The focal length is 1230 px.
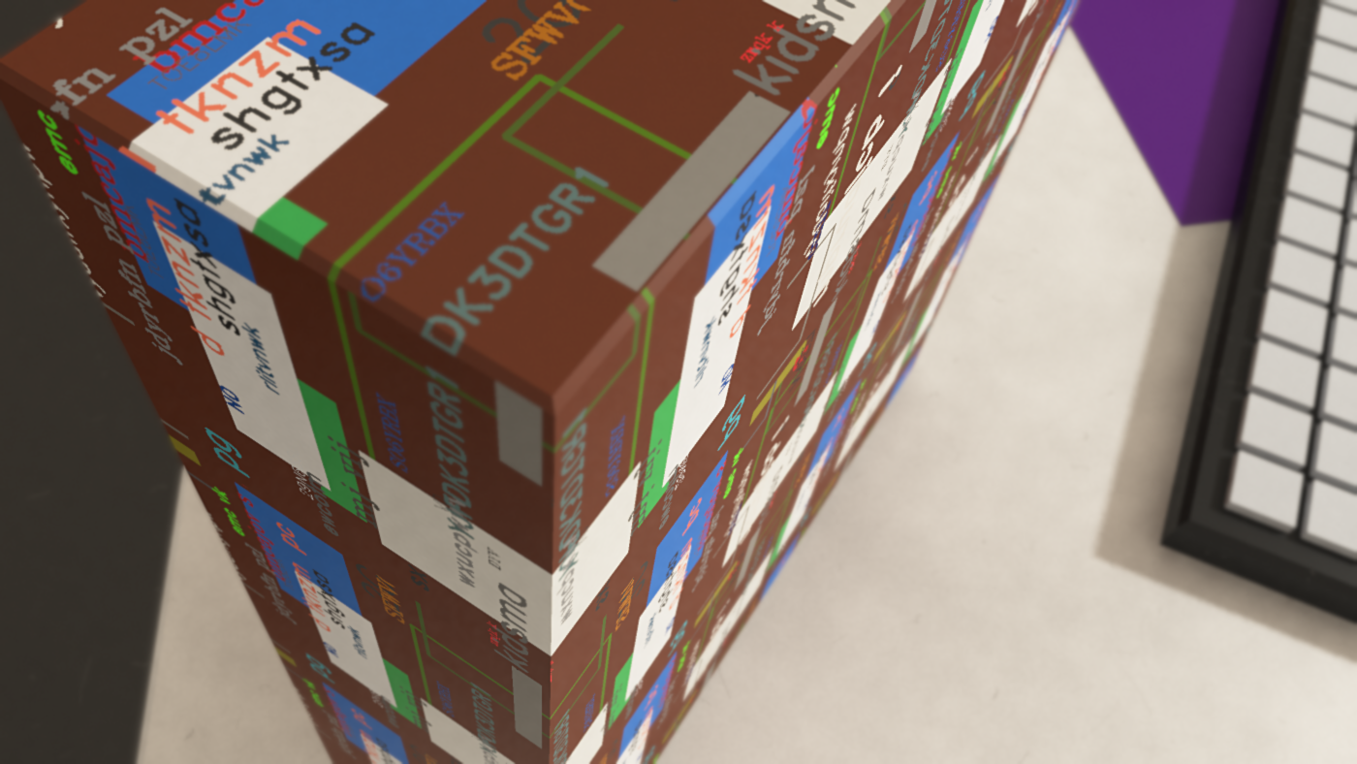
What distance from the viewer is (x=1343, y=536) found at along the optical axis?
296 millimetres

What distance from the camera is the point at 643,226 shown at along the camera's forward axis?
0.294ft

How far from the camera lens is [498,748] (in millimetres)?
157

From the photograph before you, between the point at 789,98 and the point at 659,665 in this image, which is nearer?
the point at 789,98

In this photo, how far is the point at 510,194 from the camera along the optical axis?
0.090 meters

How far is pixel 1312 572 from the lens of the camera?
0.294 m

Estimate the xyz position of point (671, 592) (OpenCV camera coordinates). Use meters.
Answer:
(-0.001, 0.028, 0.163)

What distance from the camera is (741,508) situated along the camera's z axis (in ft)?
0.595

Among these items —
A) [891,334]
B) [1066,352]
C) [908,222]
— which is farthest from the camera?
[1066,352]

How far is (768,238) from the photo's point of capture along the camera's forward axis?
0.354ft

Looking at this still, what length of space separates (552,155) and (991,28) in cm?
8.5

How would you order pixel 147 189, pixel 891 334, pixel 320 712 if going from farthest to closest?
pixel 891 334, pixel 320 712, pixel 147 189

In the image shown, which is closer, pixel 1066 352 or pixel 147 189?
pixel 147 189

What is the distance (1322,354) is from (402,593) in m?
0.286

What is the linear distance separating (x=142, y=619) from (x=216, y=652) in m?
0.758

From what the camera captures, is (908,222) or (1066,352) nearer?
(908,222)

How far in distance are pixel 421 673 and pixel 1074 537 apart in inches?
8.08

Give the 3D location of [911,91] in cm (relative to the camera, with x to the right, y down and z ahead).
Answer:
(2.5, -3.1, 13.1)

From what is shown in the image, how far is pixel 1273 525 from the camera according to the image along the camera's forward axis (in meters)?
0.299

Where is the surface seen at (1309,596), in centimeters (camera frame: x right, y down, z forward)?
(15.4, 5.2, 29.9)

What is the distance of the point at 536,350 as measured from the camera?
8.3cm

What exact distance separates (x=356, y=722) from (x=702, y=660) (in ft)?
0.235

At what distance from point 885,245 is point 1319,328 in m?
0.215
